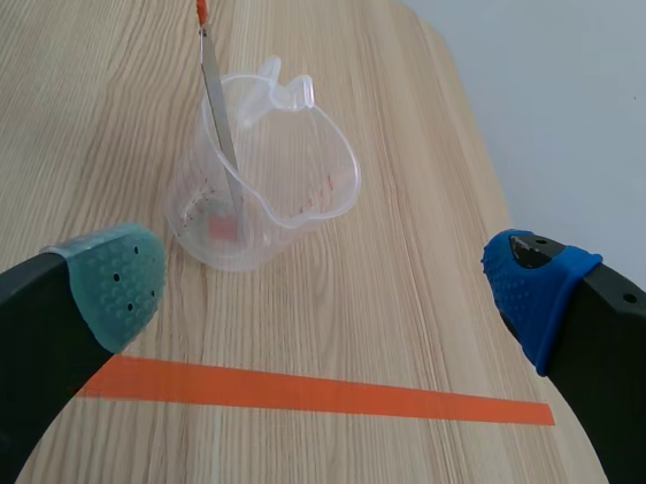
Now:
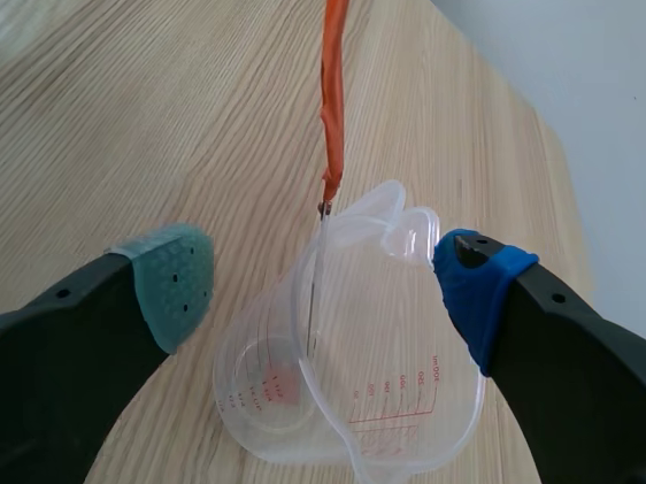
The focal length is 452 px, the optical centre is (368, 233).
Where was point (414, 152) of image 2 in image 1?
[303, 55]
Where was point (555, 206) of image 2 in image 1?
[444, 92]
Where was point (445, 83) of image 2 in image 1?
out of view
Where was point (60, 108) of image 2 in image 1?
out of view
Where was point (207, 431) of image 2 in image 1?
[172, 257]
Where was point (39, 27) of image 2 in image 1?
out of view
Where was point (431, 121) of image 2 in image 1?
[315, 29]
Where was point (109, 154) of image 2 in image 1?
[37, 72]
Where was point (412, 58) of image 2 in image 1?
out of view
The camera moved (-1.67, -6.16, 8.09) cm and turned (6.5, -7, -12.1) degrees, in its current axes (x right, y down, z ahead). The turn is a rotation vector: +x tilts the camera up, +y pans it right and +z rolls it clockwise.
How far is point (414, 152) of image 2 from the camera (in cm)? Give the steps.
Same point in image 1: (303, 55)
Lens distortion: small
Without the rotation = (303, 55) rotated by (-6.5, 7, 12.1) degrees = (391, 109)
Shift in y = 109 − 152 = -43 px
Pixels from centre = 109 − 233 = -124 px
Depth = (focal length × move down − pixels from centre × move ahead) ÷ shift = (452 × (-6.16) − (-124) × 8.09) ÷ (-43) = (-2784.32 − (-1003.16)) ÷ (-43) = -1781.16 ÷ (-43) = 41.4 cm
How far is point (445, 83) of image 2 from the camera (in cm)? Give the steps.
Same point in image 1: out of view, so can't triangulate
Depth ≈ 52.1 cm
